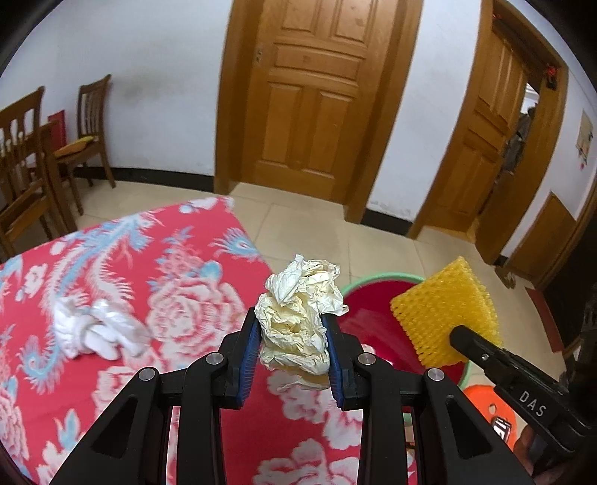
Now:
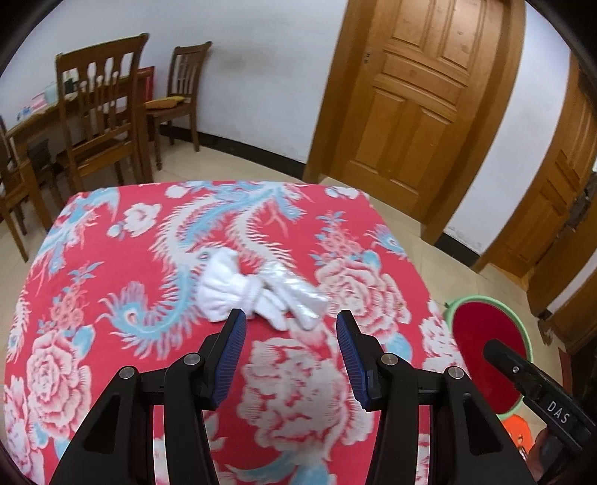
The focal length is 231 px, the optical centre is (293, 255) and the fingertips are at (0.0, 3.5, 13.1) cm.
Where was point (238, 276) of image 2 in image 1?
[70, 318]
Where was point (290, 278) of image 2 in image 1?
[110, 312]
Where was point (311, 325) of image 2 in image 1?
[136, 351]
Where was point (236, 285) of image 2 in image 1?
[68, 326]
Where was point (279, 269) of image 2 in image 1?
[102, 306]
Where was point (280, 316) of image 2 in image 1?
[108, 347]
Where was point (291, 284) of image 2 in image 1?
[111, 317]
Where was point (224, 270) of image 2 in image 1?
[61, 316]
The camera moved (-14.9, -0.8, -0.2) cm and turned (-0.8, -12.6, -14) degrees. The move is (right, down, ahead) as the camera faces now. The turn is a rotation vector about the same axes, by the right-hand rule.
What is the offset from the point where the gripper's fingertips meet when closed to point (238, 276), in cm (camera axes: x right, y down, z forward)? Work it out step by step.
Match in image 1: (70, 318)
Lens distortion: too large to triangulate
Depth ≈ 18.9 cm
Right of the camera = (x - centre x) × depth / focal length = (238 - 293) × 18.9 / 231 = -4.5 cm
Down from the camera = (y - centre y) × depth / focal length = (276 - 255) × 18.9 / 231 = 1.7 cm
Offset = (right, down, depth) - fingertips = (-4.5, 1.7, 18.9) - (0.0, 3.5, 13.1) = (-4.5, -1.8, 5.8) cm
Between the fingers? no
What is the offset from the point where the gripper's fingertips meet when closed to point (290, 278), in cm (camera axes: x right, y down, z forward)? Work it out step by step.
Match in image 1: (110, 312)
Lens distortion: too large to triangulate
Depth ≈ 21.2 cm
Right of the camera = (x - centre x) × depth / focal length = (290 - 293) × 21.2 / 231 = -0.3 cm
Down from the camera = (y - centre y) × depth / focal length = (278 - 255) × 21.2 / 231 = 2.1 cm
Offset = (right, down, depth) - fingertips = (-0.3, 2.1, 21.2) - (0.0, 3.5, 13.1) = (-0.3, -1.4, 8.1) cm
Between the fingers? no
